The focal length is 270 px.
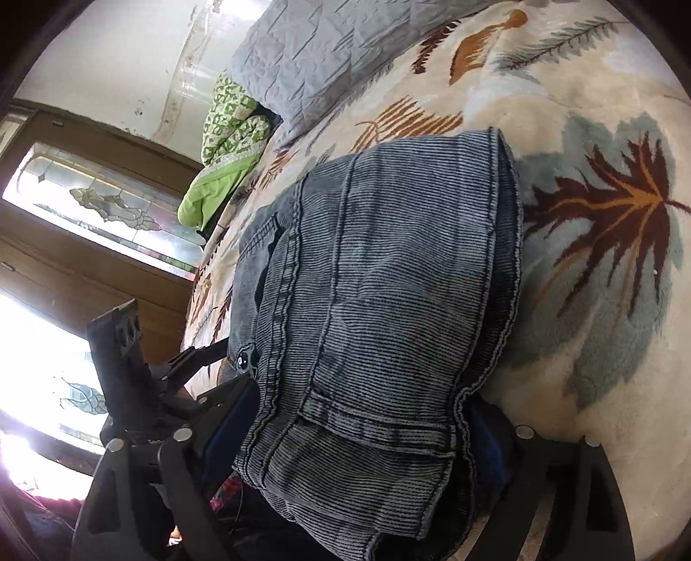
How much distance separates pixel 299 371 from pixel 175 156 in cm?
147.6

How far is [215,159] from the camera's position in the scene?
24.34 inches

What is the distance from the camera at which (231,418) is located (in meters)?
0.078

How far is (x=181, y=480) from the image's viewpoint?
46 millimetres

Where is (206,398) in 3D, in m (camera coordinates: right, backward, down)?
(-0.098, -0.153, 0.065)

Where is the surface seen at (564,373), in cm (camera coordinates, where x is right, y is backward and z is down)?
(7.7, -7.0, 2.5)

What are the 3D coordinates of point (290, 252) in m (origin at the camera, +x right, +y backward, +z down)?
(-0.032, -0.140, -0.028)

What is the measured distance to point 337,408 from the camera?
0.099 metres

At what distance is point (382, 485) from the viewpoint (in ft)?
0.250

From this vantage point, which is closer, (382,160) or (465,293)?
(465,293)

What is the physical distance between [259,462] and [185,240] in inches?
50.65

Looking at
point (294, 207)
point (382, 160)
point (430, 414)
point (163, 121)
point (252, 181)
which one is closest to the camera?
point (430, 414)

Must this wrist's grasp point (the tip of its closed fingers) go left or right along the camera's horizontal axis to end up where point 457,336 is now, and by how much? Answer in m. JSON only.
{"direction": "right", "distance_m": 0.036}

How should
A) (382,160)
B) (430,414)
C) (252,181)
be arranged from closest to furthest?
(430,414), (382,160), (252,181)

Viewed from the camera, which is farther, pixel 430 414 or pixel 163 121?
pixel 163 121

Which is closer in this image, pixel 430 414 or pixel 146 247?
pixel 430 414

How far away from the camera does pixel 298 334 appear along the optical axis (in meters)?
0.125

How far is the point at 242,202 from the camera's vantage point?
2.166 feet

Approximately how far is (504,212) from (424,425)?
82mm

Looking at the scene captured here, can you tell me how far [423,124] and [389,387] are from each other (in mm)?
219

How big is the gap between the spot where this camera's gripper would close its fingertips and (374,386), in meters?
0.038

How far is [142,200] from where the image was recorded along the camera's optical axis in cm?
90.6

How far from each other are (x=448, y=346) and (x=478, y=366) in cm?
1.5

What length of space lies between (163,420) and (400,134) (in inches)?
12.14

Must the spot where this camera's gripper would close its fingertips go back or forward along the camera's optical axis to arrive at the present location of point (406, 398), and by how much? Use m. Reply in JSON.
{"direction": "back", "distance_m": 0.042}

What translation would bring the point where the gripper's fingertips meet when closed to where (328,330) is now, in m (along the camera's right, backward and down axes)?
(-0.010, 0.017, -0.025)

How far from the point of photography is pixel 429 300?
0.091m
